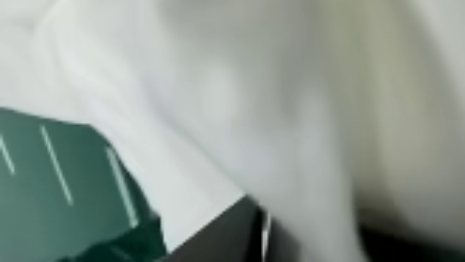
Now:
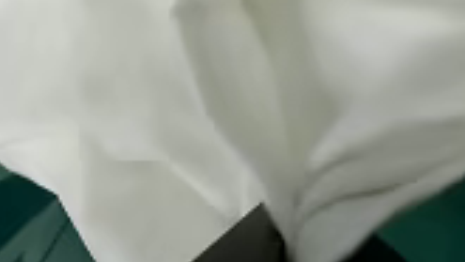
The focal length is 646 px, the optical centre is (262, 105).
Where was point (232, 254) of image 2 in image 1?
on the gripper
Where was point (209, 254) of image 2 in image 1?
on the gripper
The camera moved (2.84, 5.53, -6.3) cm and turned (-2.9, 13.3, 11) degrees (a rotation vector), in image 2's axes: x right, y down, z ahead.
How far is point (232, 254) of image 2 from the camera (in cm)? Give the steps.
Same point in image 1: it moves with the camera, so can't triangulate
Estimated depth ~ 12.6 cm
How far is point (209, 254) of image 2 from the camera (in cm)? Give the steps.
Same point in image 1: it moves with the camera, so can't triangulate
Estimated depth ~ 12.6 cm
